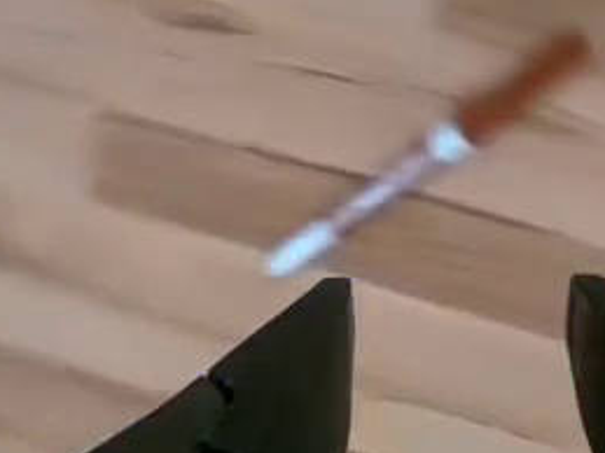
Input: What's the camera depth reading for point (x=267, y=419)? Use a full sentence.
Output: The distance from the camera to point (x=267, y=419) is 6.9 centimetres.
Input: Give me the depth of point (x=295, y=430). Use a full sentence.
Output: The distance from the camera to point (x=295, y=430) comes out to 7.3 centimetres.
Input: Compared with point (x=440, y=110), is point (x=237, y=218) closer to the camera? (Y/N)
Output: N.
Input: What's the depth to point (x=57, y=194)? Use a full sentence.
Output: The camera sees point (x=57, y=194) at a depth of 28.6 centimetres.
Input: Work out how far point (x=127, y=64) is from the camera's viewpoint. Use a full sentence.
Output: Point (x=127, y=64) appears at a camera distance of 25.1 centimetres.
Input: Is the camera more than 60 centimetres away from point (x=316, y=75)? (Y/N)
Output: N.
